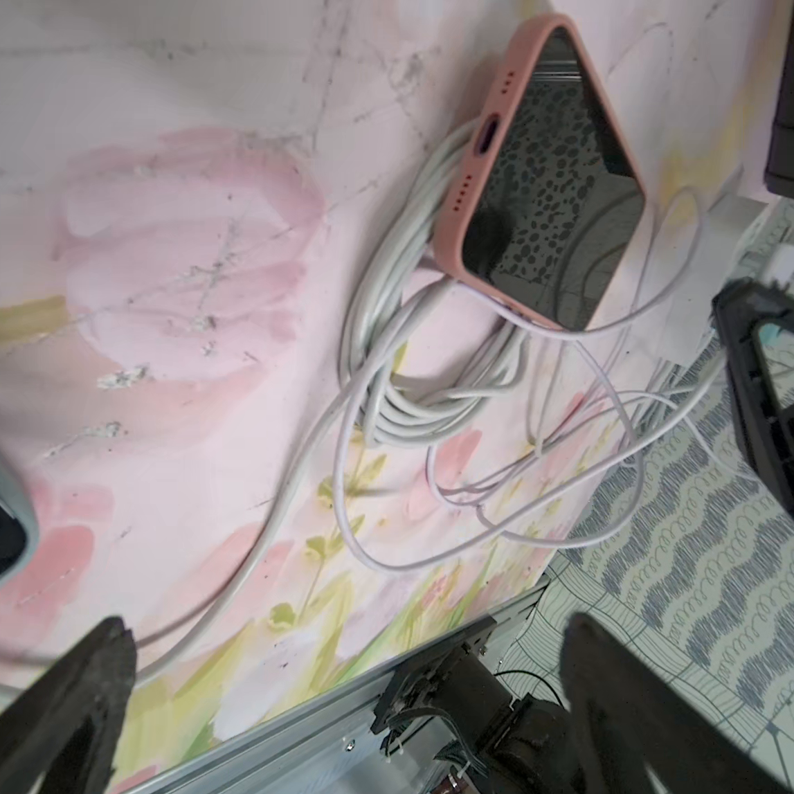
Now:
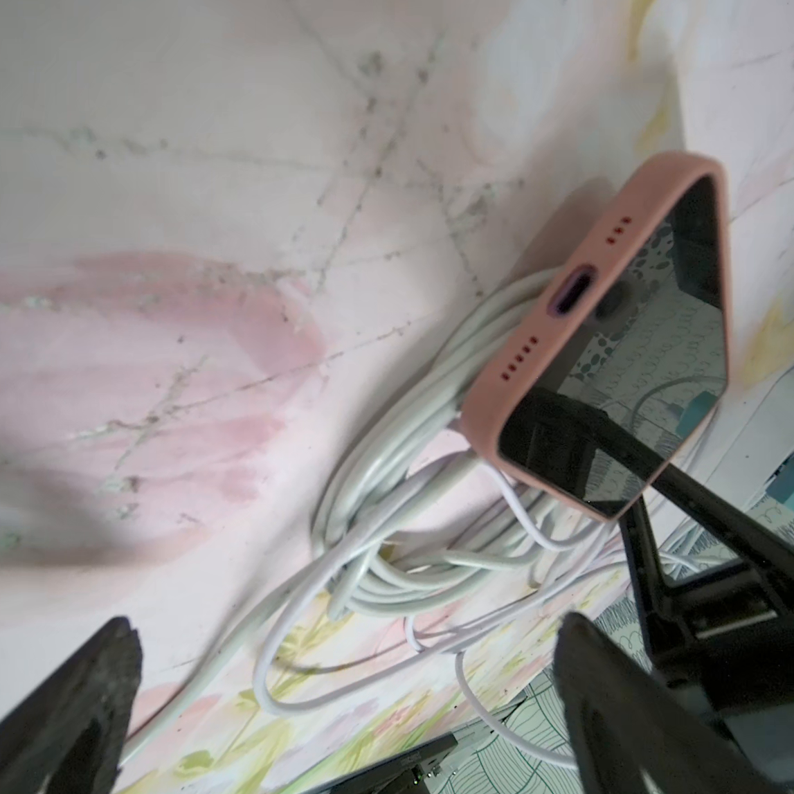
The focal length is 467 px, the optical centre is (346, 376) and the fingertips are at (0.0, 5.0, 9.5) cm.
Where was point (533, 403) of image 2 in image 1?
[484, 235]
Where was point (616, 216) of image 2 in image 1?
[505, 71]
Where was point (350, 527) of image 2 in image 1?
[367, 353]
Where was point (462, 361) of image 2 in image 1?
[423, 204]
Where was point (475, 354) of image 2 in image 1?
[432, 196]
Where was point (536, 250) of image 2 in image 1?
[462, 108]
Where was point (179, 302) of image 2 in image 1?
[226, 165]
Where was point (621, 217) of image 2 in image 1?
[508, 71]
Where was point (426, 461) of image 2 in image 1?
[413, 290]
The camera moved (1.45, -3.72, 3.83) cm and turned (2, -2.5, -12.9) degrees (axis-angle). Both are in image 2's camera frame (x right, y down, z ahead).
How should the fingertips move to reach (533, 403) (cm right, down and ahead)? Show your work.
In image 1: (484, 235)
Lens distortion: small, but non-square pixels can throw off triangulation
Depth ≈ 10.5 cm
Right of the camera = (x - centre x) * depth / focal length = (533 - 346) * 10.5 / 467 = 4.2 cm
Down from the camera = (y - centre y) * depth / focal length = (403 - 376) * 10.5 / 467 = 0.6 cm
From the fingertips = (right, down, depth) - fingertips = (4.2, 0.6, 10.5) - (0.0, 5.0, 9.5) = (4.2, -4.4, 1.0) cm
Between the fingers? no
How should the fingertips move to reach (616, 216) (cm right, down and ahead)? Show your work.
In image 1: (505, 71)
Lens distortion: small, but non-square pixels can throw off triangulation
Depth ≈ 9.7 cm
Right of the camera ≈ 5.6 cm
Down from the camera ≈ -3.1 cm
From the fingertips = (right, down, depth) - fingertips = (5.6, -3.1, 9.7) - (0.0, 5.0, 9.5) = (5.6, -8.1, 0.2) cm
Between the fingers? no
